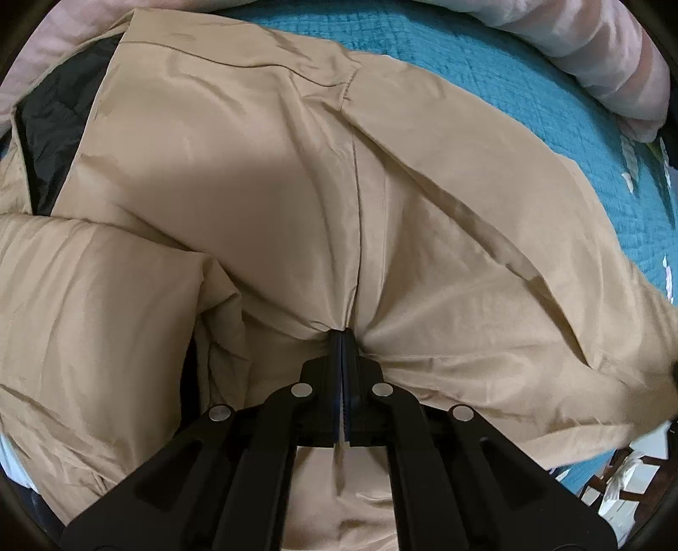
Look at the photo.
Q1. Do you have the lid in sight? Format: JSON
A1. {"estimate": false}

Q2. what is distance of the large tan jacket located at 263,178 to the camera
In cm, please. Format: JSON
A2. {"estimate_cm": 10.6}

